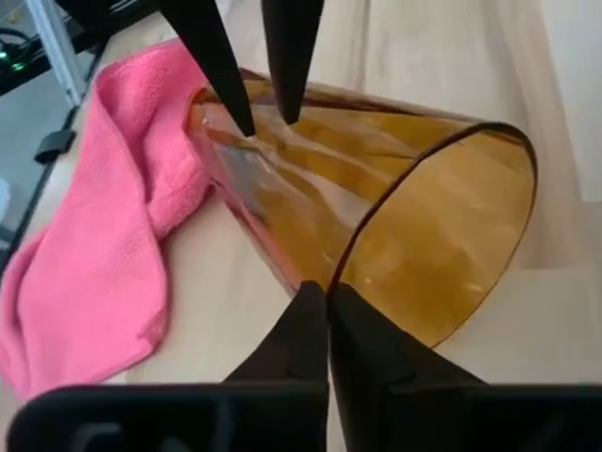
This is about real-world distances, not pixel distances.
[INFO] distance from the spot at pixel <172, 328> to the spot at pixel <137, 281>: 3.7 cm.
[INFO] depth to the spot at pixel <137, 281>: 24.4 cm.
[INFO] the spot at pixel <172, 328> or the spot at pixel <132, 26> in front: The spot at pixel <172, 328>.
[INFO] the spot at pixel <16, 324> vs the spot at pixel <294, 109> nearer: The spot at pixel <294, 109>.
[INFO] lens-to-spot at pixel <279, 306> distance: 20.5 cm.
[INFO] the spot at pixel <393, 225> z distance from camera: 15.2 cm.
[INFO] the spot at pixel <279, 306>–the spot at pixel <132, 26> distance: 42.3 cm.
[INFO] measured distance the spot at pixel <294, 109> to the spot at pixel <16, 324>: 26.5 cm.
